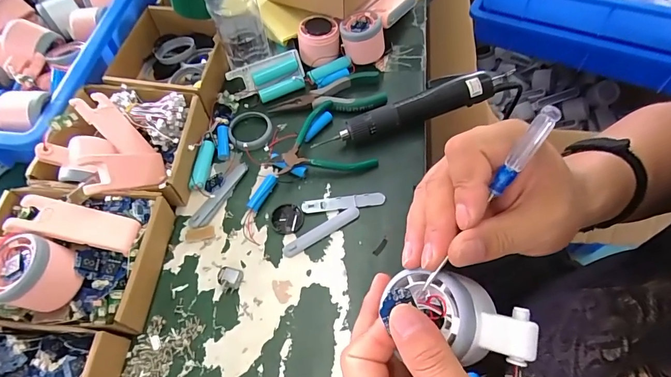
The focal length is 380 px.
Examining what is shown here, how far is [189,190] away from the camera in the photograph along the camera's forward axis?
18.19 inches

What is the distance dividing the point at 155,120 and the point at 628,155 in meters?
0.48

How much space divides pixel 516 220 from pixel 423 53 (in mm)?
412

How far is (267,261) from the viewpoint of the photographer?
0.41 meters

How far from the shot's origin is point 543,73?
0.98m

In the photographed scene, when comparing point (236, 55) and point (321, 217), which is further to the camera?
point (236, 55)

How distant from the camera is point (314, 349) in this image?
36.7cm

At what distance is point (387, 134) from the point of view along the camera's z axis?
47.5 cm

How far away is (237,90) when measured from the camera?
553 mm

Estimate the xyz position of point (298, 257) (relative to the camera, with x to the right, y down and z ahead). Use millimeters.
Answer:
(-40, 75, 416)

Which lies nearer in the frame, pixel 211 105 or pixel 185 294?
pixel 185 294

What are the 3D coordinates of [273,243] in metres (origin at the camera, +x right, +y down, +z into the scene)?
(-0.070, 0.062, 0.428)

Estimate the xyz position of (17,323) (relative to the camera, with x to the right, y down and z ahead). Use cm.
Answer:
(-29.3, 12.5, 35.1)

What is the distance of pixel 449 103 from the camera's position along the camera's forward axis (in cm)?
48.0

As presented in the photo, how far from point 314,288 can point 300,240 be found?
0.06m

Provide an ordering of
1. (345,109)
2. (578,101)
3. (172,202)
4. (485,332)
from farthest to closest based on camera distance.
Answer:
(578,101) → (345,109) → (172,202) → (485,332)

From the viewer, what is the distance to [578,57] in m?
0.66

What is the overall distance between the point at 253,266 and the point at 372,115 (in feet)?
0.74

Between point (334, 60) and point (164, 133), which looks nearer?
point (164, 133)

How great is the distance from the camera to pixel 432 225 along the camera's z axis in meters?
0.22

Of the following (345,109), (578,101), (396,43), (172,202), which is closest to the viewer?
(172,202)

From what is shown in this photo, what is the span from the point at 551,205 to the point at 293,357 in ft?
0.87

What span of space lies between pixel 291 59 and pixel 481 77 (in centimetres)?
25.7
